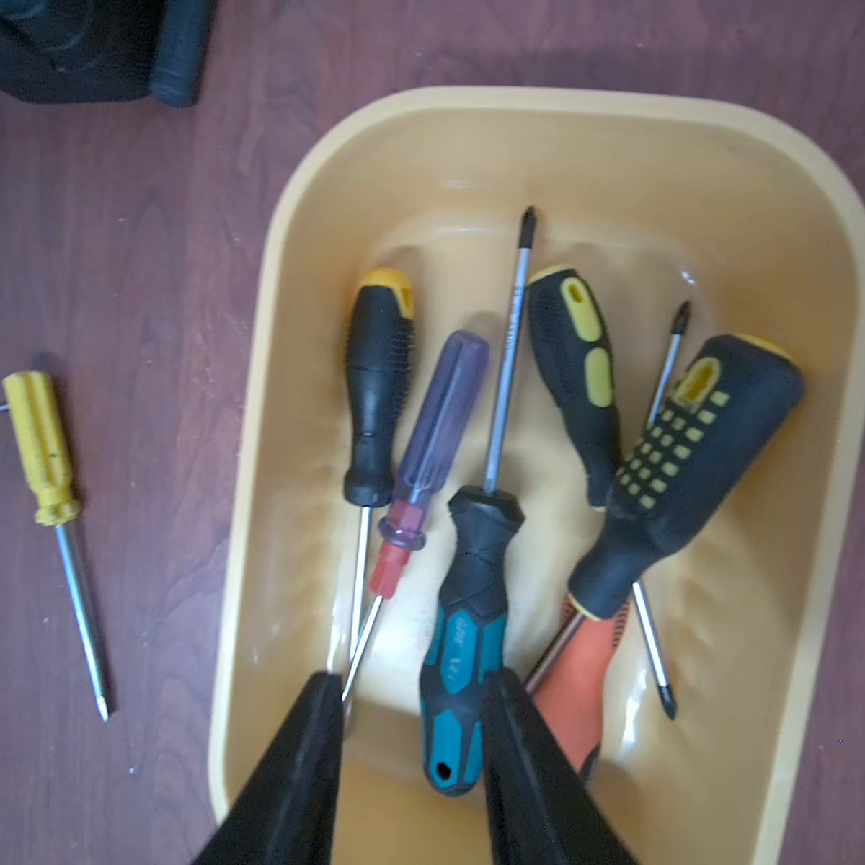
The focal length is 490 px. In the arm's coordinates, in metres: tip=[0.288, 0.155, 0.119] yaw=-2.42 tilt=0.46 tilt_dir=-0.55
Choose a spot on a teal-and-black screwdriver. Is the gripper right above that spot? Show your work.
Teal-and-black screwdriver: at (469, 600)
Where the gripper would land: (452, 564)
Offset right in the image ≈ 0.006 m
Offset up in the image ≈ -0.011 m
Image right, in the arm's axes = (cos(yaw), sin(yaw)) = (cos(-2.42), sin(-2.42)) = (-0.751, -0.661)
Image up, in the arm's axes = (-sin(yaw), cos(yaw)) = (0.661, -0.751)
Move = offset right · image right + offset up · image up = 0.006 · (-0.751, -0.661) + (-0.011) · (0.661, -0.751) = (-0.012, 0.004) m
Target = tip + move = (0.288, 0.155) + (-0.012, 0.004) = (0.276, 0.159) m
Length of the move = √((-0.012)² + 0.004²) = 0.013 m
Lined up (within 0.02 m)? 0.013 < 0.02, so yes
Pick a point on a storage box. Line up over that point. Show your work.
Storage box: at (264, 420)
Where the gripper would land: (452, 564)
Offset right in the image ≈ -0.056 m
Offset up in the image ≈ 0.050 m
Image right, in the arm's axes = (cos(yaw), sin(yaw)) = (cos(-2.42), sin(-2.42)) = (-0.751, -0.661)
Image up, in the arm's axes = (-sin(yaw), cos(yaw)) = (0.661, -0.751)
Move = offset right · image right + offset up · image up = -0.056 · (-0.751, -0.661) + 0.050 · (0.661, -0.751) = (0.075, -0.001) m
Target = tip + move = (0.288, 0.155) + (0.075, -0.001) = (0.363, 0.154) m
Length of the move = √(0.075² + (-0.001)²) = 0.075 m
Lined up to begin with (within 0.02 m)? 0.075 ≥ 0.02, so no
